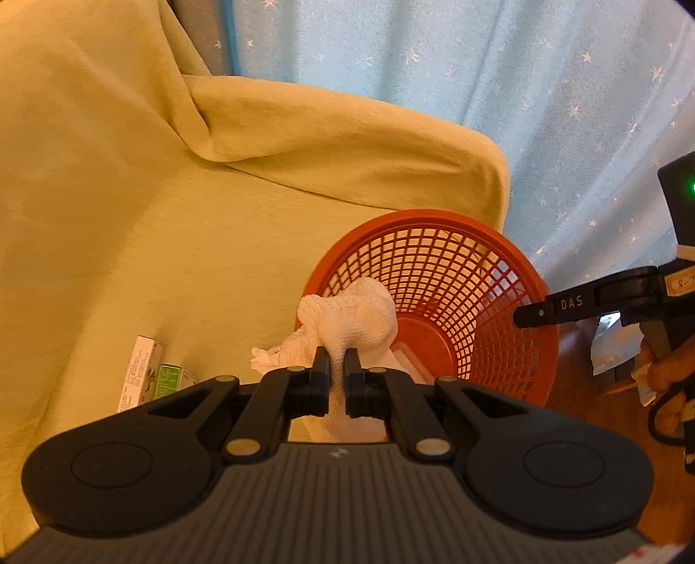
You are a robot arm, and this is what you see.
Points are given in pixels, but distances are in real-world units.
point 600,339 distance from point 295,120: 946 millimeters
3D distance between point 577,73 and point 496,248: 377 millimeters
nearer of point 496,248 and point 577,73: Point 496,248
point 161,348 depth (from camera): 362 millimeters
estimated depth of point 295,120: 419 millimeters
further back: point 397,201 or point 600,339: Point 600,339
point 161,348 to point 397,201 dist: 399 millimeters
